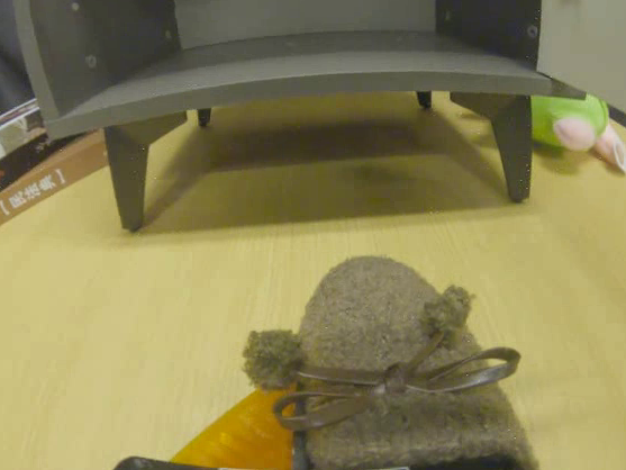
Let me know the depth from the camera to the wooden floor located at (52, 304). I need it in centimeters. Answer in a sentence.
The range from the camera to the wooden floor located at (52, 304) is 23 cm.
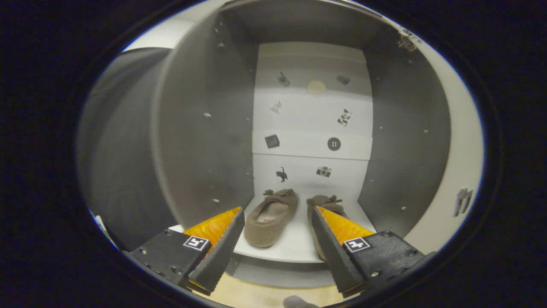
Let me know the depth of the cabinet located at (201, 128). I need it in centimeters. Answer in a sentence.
The range from the camera to the cabinet located at (201, 128) is 17 cm.
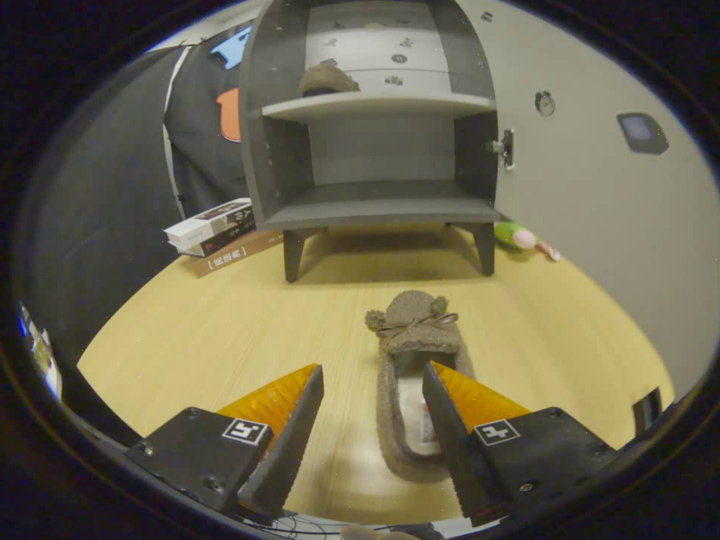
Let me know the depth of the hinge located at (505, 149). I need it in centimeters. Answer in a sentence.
The range from the camera to the hinge located at (505, 149) is 25 cm.
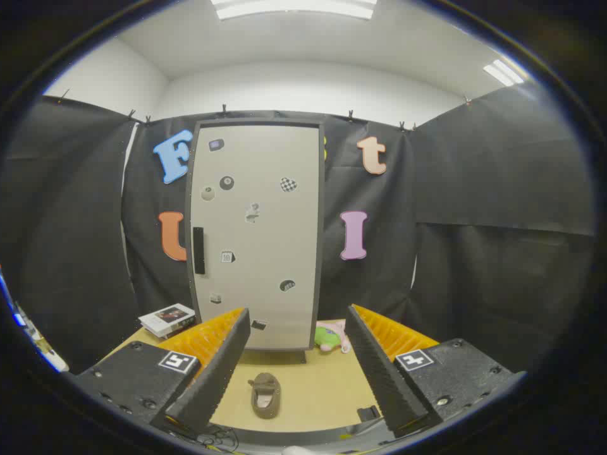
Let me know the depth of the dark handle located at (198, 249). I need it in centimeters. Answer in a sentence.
The range from the camera to the dark handle located at (198, 249) is 54 cm.
